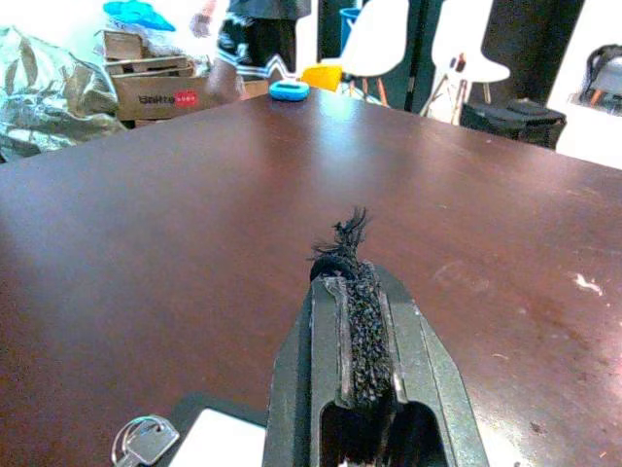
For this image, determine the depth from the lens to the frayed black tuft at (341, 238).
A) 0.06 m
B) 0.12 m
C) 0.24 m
B)
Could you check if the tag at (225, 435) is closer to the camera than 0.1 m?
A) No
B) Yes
A)
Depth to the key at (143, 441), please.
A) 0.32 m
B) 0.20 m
B)
